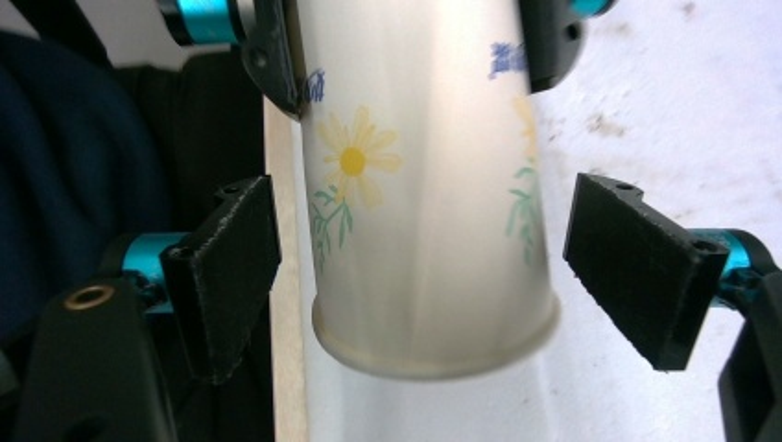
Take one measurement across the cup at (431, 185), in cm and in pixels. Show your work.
Real span ≈ 6.1 cm
Edge pixels: (307, 193), (537, 180)
Apparent span = sqrt((537 - 307)^2 + (193 - 180)^2) = 230 px
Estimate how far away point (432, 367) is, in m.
0.10
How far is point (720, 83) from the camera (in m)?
0.24
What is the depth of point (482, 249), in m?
0.10
